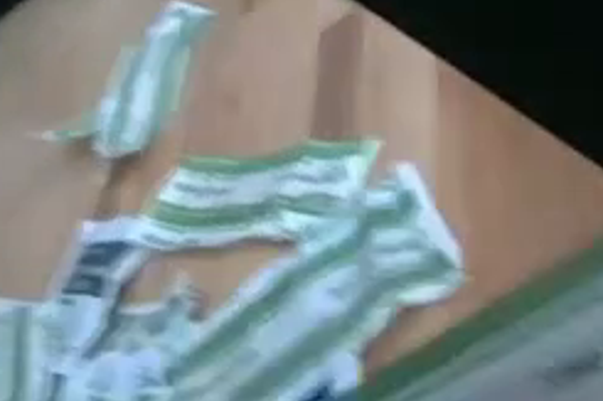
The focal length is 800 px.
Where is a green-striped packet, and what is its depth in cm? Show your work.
Position in the image: (141, 97)
Opposite edges: (92, 144), (211, 13)
Size in the image = sqrt((211 - 92)^2 + (144 - 13)^2) = 177 px
Real size ≈ 7.2 cm
Depth = focal length * real size / size in the image = 800 * 7.2 / 177 = 32.5 cm
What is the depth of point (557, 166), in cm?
17.5
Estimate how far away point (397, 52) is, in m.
0.23
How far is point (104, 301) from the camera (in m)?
0.25
